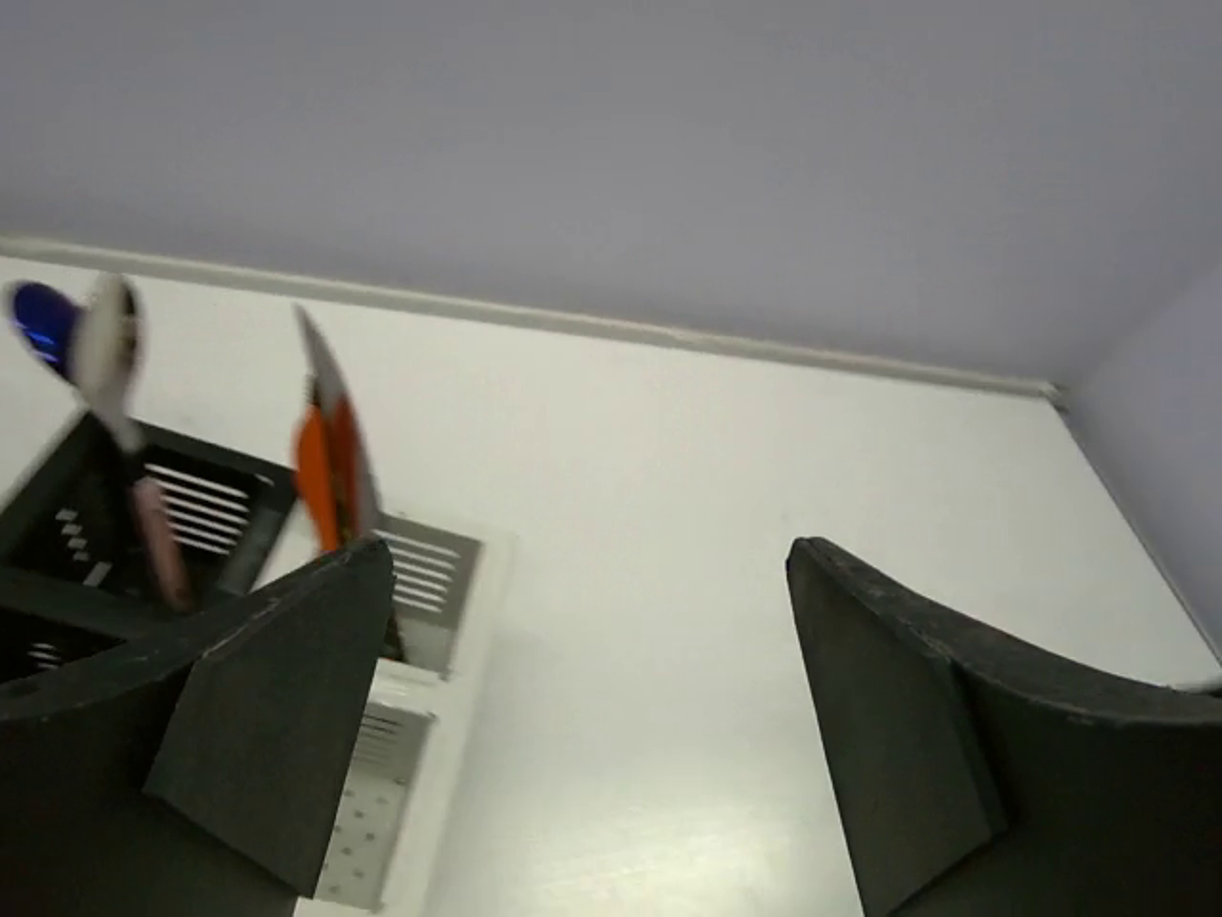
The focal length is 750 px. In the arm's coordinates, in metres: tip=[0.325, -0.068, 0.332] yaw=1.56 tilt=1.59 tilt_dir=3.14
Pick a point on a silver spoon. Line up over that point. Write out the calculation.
Silver spoon: pixel (109, 344)
Where the gripper would land: (436, 816)
Gap right in the picture ≈ -0.170 m
Gap up in the picture ≈ 0.157 m
Picture right, in the arm's axes = (cos(yaw), sin(yaw)) = (cos(1.56), sin(1.56)) = (0.011, 1.000)
Picture up, in the arm's axes = (-sin(yaw), cos(yaw)) = (-1.000, 0.011)
Move = gap right × picture right + gap up × picture up = -0.170 × (0.011, 1.000) + 0.157 × (-1.000, 0.011) = (-0.159, -0.168) m
Target = tip + move = (0.325, -0.068) + (-0.159, -0.168) = (0.166, -0.236) m
Distance to move = √((-0.159)² + (-0.168)²) = 0.231 m
Lined up to begin with (within 0.02 m)? 0.231 ≥ 0.02, so no
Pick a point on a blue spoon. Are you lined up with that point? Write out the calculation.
Blue spoon: pixel (37, 325)
Where the gripper would land: (436, 816)
Gap right in the picture ≈ -0.199 m
Gap up in the picture ≈ 0.160 m
Picture right, in the arm's axes = (cos(yaw), sin(yaw)) = (cos(1.56), sin(1.56)) = (0.011, 1.000)
Picture up, in the arm's axes = (-sin(yaw), cos(yaw)) = (-1.000, 0.011)
Move = gap right × picture right + gap up × picture up = -0.199 × (0.011, 1.000) + 0.160 × (-1.000, 0.011) = (-0.162, -0.197) m
Target = tip + move = (0.325, -0.068) + (-0.162, -0.197) = (0.163, -0.265) m
Distance to move = √((-0.162)² + (-0.197)²) = 0.255 m
Lined up (within 0.02 m)? 0.255 ≥ 0.02, so no
